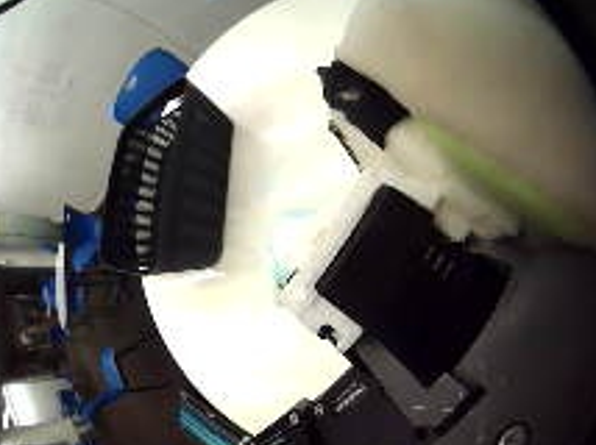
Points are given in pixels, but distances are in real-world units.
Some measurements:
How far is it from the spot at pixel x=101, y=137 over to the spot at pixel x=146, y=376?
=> 9.0ft
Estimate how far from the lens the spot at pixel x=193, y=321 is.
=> 1.2ft
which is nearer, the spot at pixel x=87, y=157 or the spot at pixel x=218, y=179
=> the spot at pixel x=218, y=179
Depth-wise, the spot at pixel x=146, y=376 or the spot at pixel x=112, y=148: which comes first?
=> the spot at pixel x=146, y=376
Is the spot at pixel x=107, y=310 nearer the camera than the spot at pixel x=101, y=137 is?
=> no
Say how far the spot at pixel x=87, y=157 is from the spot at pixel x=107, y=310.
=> 6.7ft
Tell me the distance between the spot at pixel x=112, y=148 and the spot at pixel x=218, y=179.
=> 8.4ft
